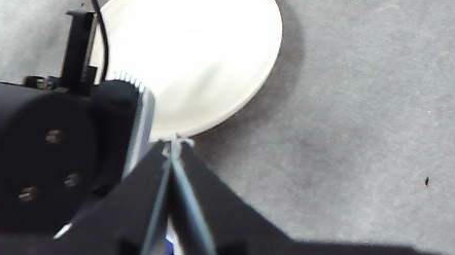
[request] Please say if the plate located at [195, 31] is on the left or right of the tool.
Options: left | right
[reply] right
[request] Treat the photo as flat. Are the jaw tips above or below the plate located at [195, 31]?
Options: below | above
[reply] below
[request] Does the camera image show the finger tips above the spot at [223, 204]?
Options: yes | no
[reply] yes
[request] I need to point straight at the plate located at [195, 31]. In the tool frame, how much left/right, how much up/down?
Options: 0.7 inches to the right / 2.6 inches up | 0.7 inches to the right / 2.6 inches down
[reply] 0.7 inches to the right / 2.6 inches down
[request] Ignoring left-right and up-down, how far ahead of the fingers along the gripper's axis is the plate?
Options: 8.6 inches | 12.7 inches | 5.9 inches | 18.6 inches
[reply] 12.7 inches
